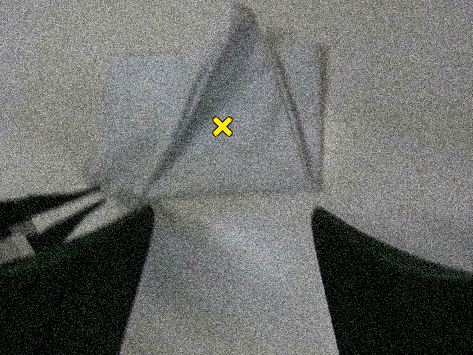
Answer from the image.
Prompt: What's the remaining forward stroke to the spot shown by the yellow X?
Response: Looks like 0.176 meters.

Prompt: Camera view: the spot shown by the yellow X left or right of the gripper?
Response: Confirmed: left.

